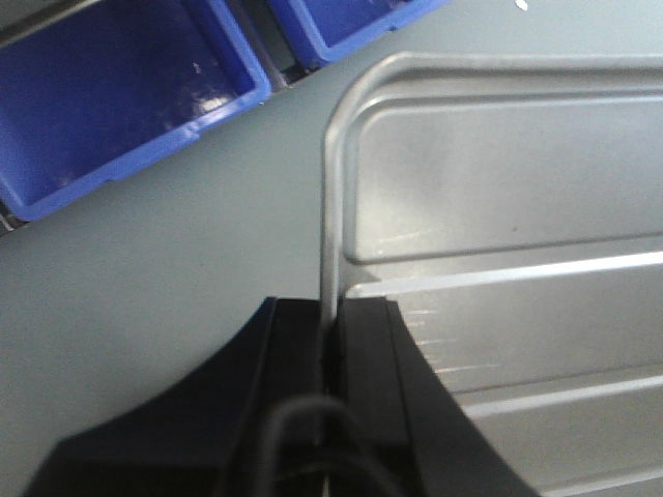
Need depth of point <610, 403> from the camera. Report lengths in cm. -> 20.2 centimeters
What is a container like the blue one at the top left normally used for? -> Holding or sorting small items.
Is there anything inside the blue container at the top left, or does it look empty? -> The blue container at the top left looks empty.
From the camera's point of view, is point <342, 417> more than 4.8 centimeters away? -> Yes
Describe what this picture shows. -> A close view past a dark gripper shows a pale grey, ridged object with rounded corners on the right and blue open containers at the top left, over a plain grey surface.
